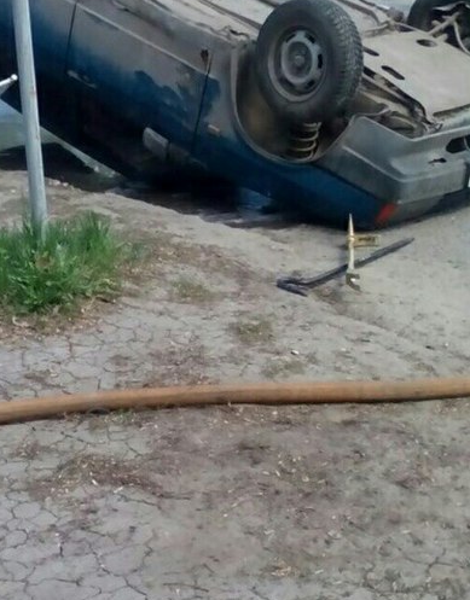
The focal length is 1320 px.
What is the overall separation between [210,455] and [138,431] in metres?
0.29

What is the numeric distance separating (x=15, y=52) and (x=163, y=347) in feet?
11.7

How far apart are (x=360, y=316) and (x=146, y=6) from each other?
7.47 ft

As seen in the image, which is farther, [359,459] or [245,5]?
[245,5]

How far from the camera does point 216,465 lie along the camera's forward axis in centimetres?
410

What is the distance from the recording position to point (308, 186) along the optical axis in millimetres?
6513

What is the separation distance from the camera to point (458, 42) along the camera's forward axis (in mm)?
7756

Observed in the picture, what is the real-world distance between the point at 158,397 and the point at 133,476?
44 cm

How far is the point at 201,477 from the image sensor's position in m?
4.03

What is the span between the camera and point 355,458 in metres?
4.16

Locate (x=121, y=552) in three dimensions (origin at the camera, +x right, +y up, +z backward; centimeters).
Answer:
(-32, -70, -366)

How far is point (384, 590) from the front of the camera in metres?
3.49

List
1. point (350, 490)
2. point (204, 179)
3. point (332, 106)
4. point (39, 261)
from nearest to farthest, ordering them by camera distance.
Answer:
point (350, 490), point (39, 261), point (332, 106), point (204, 179)

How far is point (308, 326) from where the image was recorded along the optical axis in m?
5.18

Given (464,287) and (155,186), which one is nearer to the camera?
(464,287)

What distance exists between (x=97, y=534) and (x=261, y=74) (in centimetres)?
323

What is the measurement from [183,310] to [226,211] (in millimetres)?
2090

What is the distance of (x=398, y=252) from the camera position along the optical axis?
644 cm

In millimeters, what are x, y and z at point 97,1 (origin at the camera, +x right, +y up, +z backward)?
(-733, 1588, -6957)

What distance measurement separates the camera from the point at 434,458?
4184mm

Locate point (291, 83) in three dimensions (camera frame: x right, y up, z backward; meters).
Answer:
(0.27, 1.04, -6.31)

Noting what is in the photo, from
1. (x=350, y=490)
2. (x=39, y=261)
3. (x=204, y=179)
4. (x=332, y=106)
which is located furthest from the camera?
(x=204, y=179)

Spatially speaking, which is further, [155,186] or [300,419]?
[155,186]
